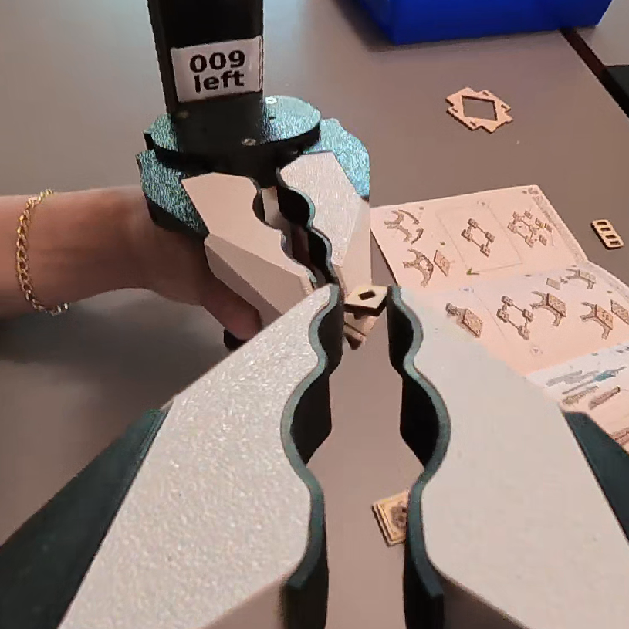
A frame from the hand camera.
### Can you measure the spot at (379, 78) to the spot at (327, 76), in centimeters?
Straight line: 5.0 cm.

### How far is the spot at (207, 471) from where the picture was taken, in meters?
Roughly 0.084 m from the viewpoint.

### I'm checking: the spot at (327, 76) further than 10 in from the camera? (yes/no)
yes

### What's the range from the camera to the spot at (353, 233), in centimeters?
Its depth is about 21.7 cm.

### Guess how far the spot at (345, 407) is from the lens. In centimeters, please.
It's 38.7 cm away.

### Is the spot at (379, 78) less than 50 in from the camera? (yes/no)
yes

